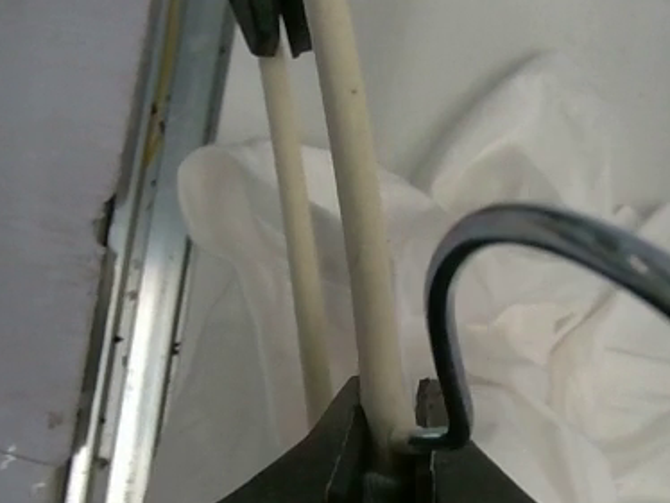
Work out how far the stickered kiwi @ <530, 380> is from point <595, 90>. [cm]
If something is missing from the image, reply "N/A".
N/A
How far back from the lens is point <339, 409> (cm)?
12.0
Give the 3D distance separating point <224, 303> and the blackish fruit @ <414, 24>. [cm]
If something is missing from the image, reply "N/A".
N/A
